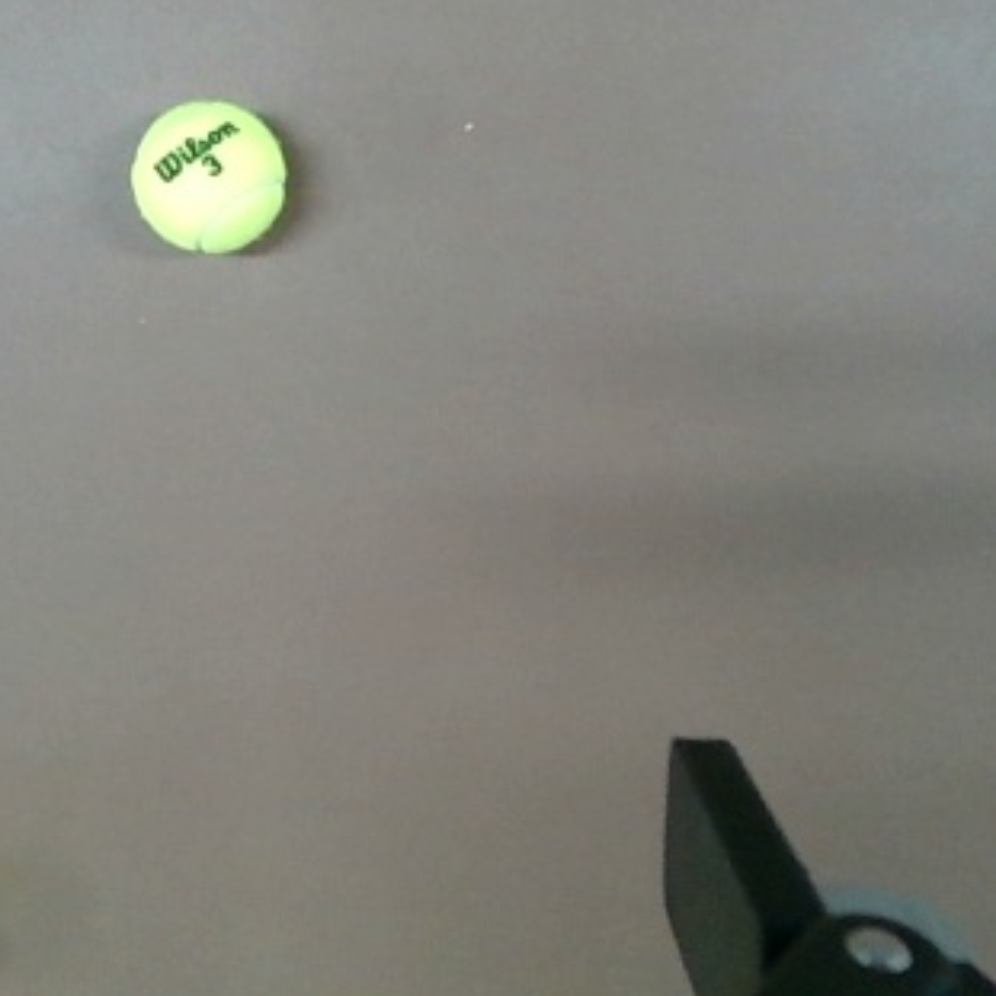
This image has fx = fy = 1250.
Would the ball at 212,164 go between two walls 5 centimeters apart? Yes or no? No
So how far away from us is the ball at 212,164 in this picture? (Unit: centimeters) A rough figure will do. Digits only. 54
